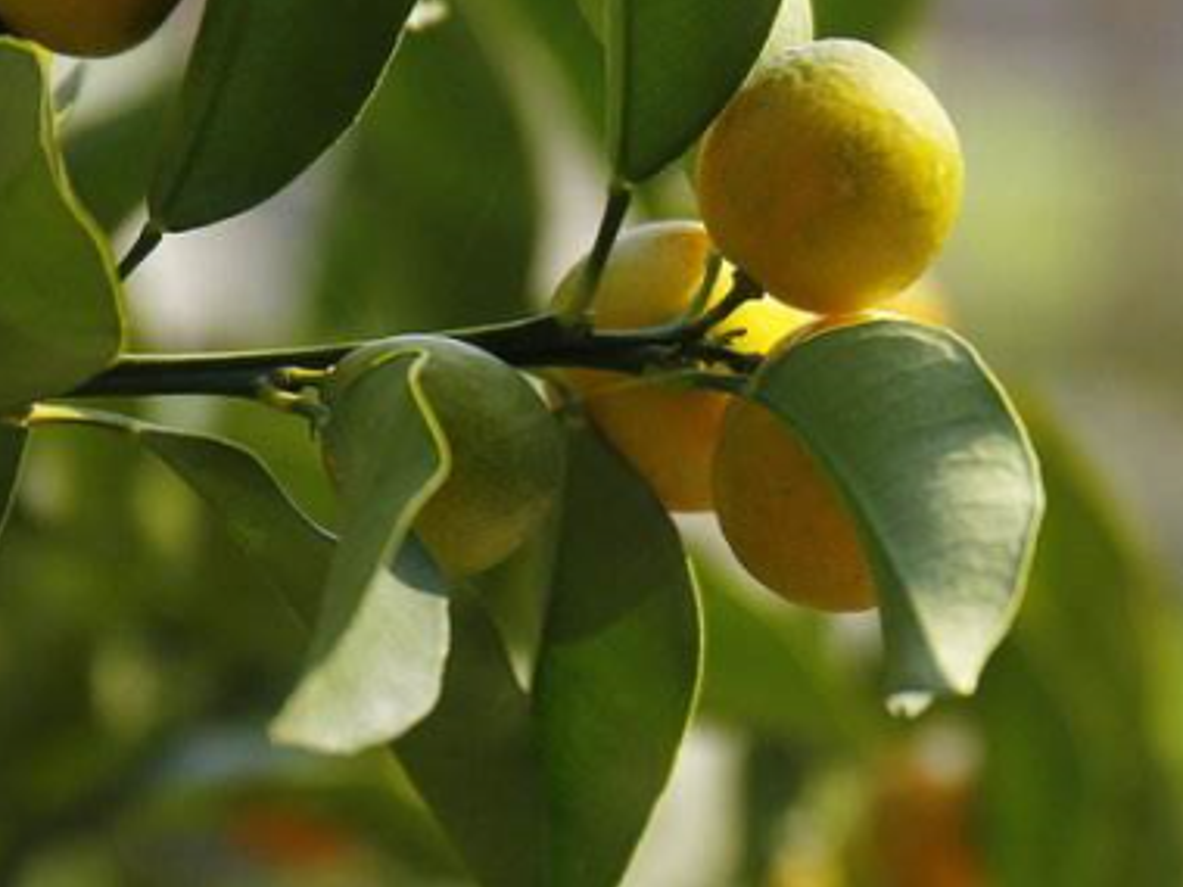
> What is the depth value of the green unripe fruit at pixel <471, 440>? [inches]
16.6 in.
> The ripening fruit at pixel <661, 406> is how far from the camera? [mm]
456 mm.
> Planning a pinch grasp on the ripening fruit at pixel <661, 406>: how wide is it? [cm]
2.4 cm.
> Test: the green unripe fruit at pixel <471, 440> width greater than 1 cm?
Yep.
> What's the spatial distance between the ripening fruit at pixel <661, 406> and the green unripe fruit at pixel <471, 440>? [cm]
3.8 cm.
